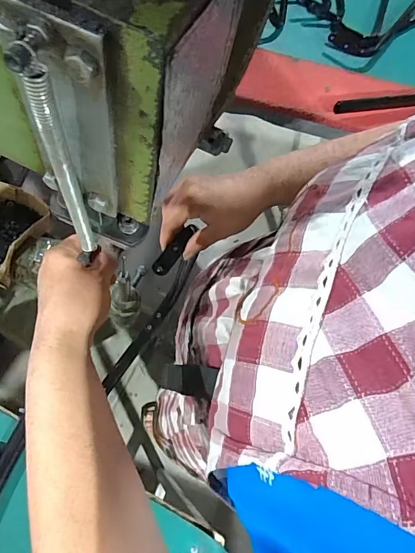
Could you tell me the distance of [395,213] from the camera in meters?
0.208

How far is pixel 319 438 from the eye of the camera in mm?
189

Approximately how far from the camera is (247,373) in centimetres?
23.6

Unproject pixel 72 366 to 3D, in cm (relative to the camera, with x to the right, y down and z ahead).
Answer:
(-10.1, 6.6, 28.9)

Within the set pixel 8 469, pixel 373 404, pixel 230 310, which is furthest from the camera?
pixel 8 469

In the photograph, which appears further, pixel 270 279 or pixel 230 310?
pixel 230 310

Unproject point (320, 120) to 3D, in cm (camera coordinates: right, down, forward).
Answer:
(19.8, -27.8, 69.3)

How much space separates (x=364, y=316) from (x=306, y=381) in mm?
43

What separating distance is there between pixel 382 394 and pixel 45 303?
0.245m

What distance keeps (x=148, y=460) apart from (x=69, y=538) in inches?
43.95

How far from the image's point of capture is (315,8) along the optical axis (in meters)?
0.750

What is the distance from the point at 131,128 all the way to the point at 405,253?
0.139 m

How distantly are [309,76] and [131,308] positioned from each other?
0.543 meters

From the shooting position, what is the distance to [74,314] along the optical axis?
305 mm

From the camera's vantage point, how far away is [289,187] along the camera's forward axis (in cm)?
40.6

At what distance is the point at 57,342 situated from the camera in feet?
0.951

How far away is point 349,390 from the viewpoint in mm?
186

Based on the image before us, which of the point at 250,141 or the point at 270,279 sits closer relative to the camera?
the point at 270,279

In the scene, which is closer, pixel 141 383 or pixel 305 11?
pixel 305 11

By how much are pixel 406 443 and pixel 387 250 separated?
86 mm

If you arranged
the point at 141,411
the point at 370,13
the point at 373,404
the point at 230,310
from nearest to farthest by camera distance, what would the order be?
the point at 373,404 → the point at 230,310 → the point at 370,13 → the point at 141,411

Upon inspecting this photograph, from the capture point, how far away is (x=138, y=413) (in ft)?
4.426

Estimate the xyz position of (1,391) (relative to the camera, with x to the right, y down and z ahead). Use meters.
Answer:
(-0.662, 0.367, 1.226)
